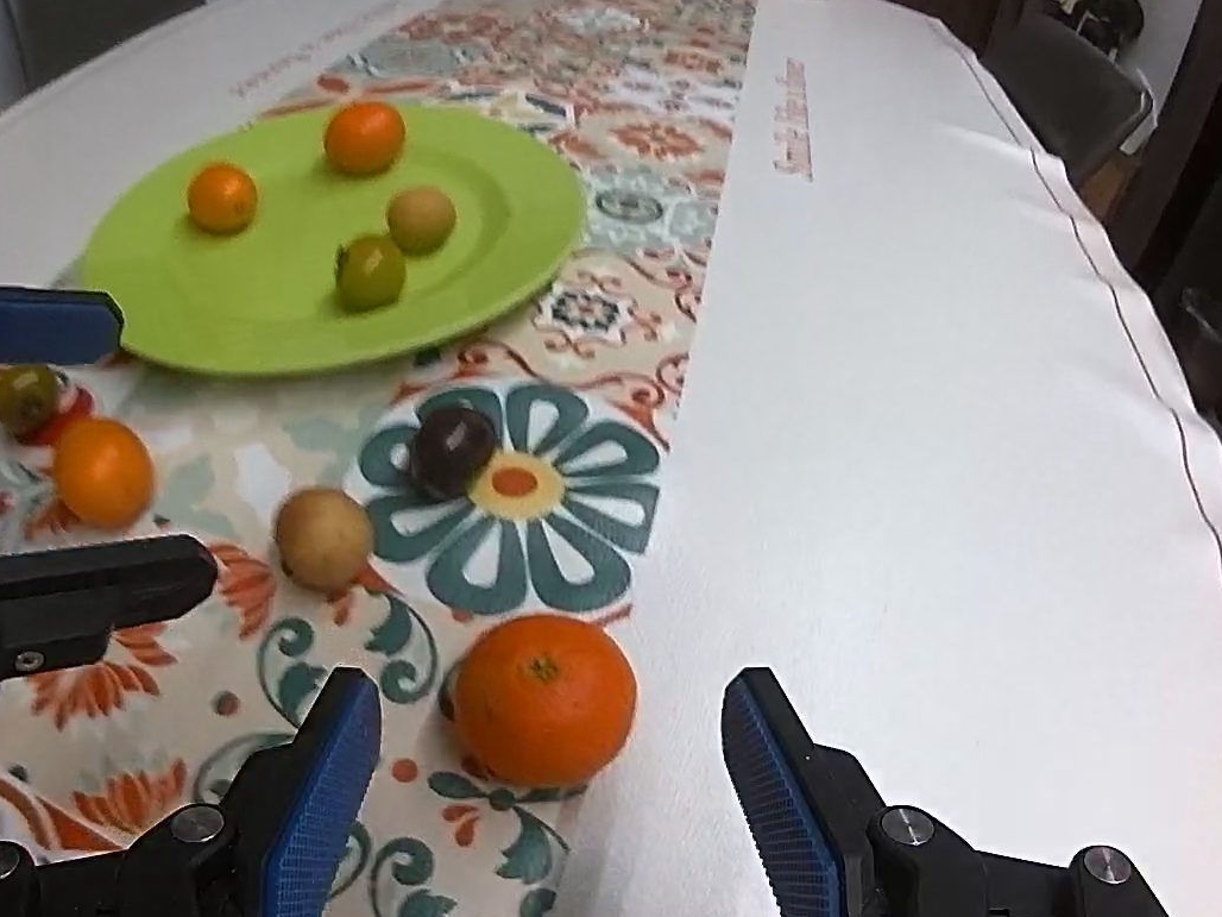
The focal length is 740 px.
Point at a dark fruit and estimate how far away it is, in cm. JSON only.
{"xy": [458, 441], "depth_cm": 20.7}
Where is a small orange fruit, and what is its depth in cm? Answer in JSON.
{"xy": [543, 693], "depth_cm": 14.9}
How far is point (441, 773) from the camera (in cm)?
16.7
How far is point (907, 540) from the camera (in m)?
0.222
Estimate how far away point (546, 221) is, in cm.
29.2
